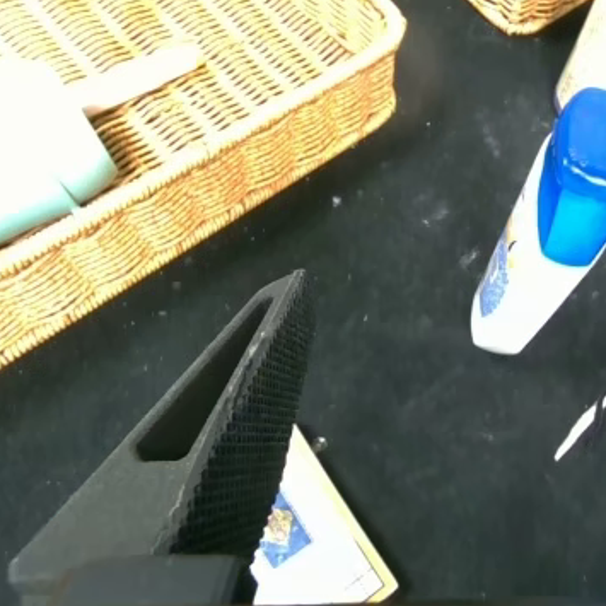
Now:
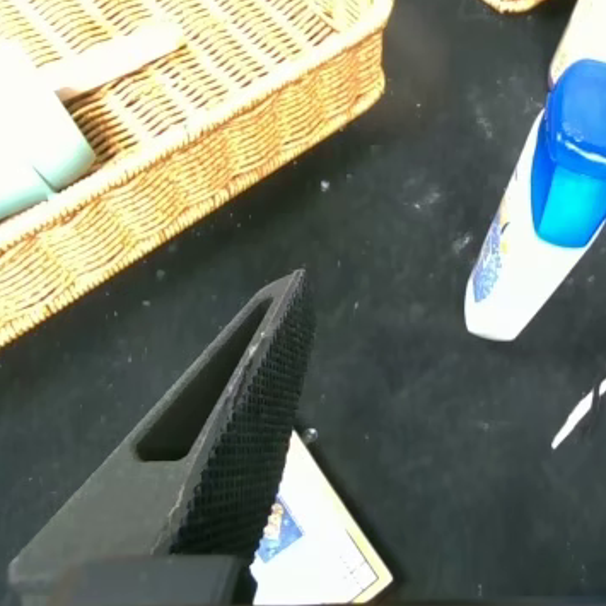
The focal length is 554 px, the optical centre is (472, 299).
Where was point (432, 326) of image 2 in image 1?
[439, 339]
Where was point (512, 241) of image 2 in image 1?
[519, 258]
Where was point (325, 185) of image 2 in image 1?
[336, 200]
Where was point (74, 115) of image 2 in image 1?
[97, 130]
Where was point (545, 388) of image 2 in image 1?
[549, 401]
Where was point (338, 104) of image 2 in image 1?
[351, 123]
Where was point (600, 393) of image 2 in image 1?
[602, 406]
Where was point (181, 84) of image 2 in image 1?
[200, 102]
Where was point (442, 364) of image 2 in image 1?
[449, 376]
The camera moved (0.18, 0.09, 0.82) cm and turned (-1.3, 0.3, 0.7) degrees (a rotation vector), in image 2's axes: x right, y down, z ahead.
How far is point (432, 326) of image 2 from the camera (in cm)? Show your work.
Same point in image 1: (439, 339)
Lens distortion: small
With the camera's turn undone = (439, 339) rotated by (1.3, -0.3, -0.7) degrees = (437, 327)
Parallax in x = 437 - 432 = 5 px, too small to triangulate
Depth by eye ~ 31.0 cm
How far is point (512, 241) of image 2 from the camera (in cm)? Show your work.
Same point in image 1: (519, 258)
Lens distortion: small
With the camera's turn undone = (519, 258) rotated by (1.3, -0.3, -0.7) degrees = (516, 245)
Parallax in x = 516 - 512 = 4 px, too small to triangulate
Depth by eye ~ 21.4 cm
